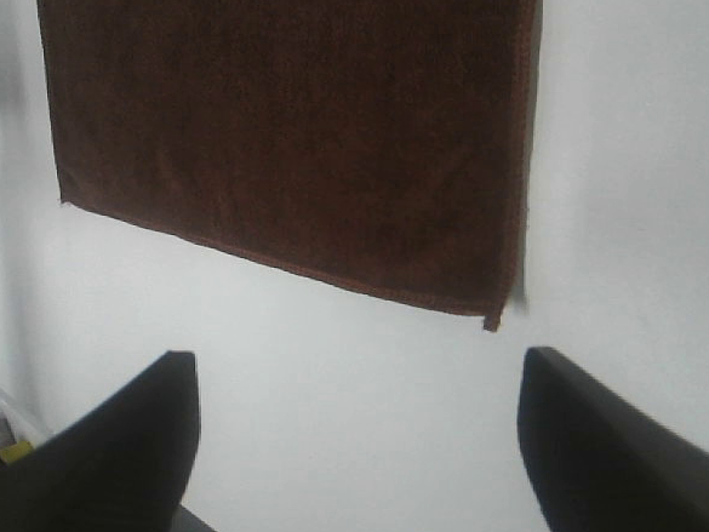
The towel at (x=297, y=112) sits 25.0 cm from the camera.
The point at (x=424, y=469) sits 25.2 cm from the camera.
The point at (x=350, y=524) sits 29.1 cm from the camera.
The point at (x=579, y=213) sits 18.5 cm from the camera.
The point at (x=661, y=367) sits 18.1 cm from the camera.
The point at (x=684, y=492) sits 7.2 cm from the camera.
